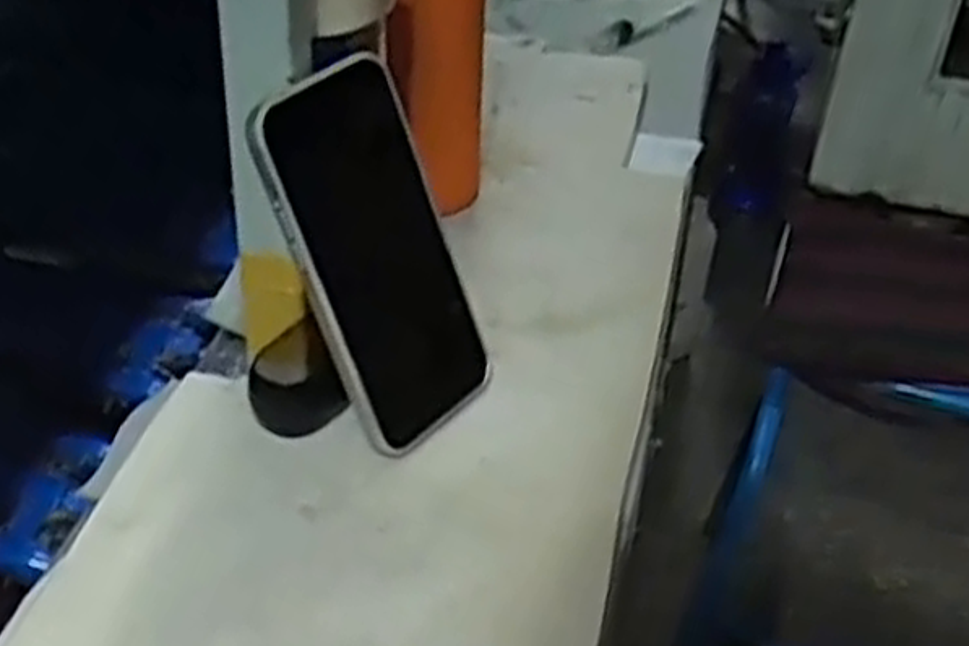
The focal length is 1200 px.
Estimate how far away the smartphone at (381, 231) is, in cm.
51.0
